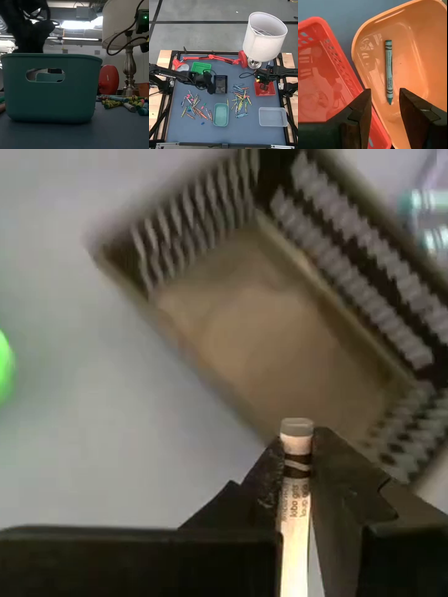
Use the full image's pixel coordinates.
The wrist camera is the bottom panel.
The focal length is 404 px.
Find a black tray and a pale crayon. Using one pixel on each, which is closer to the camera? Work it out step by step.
Black tray: at (299, 311), depth ~ 21.4 cm
Pale crayon: at (298, 475), depth ~ 8.6 cm
Depths: 8.6 < 21.4
Answer: pale crayon
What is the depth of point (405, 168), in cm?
25.1
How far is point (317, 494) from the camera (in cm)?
7.6
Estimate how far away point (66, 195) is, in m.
0.201
